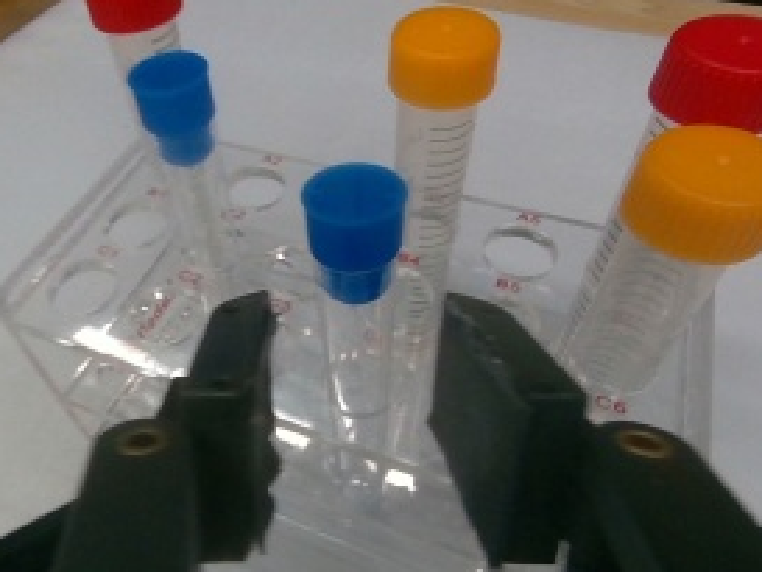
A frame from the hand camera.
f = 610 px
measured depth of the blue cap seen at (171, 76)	120 millimetres
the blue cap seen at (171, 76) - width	15 millimetres
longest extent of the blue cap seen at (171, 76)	22 millimetres
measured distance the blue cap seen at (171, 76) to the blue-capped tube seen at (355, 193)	50 millimetres
